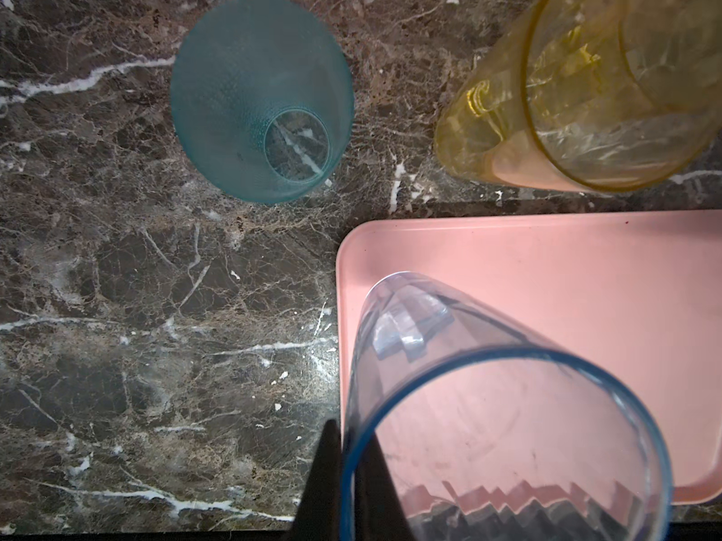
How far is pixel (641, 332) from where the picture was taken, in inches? 11.5 inches
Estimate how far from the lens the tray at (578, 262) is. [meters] 0.273 meters
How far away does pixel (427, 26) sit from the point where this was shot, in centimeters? 22.9 centimeters
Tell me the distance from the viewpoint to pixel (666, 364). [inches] 11.8 inches
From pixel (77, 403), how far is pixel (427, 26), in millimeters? 426 millimeters
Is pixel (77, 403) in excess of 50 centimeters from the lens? No
